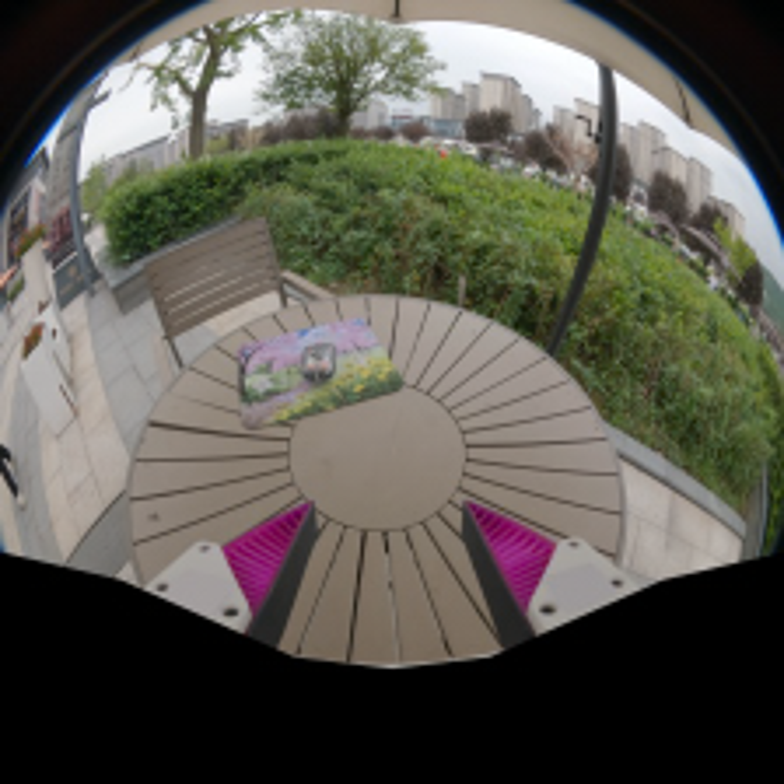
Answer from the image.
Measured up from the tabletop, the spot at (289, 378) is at 0.0 centimetres.
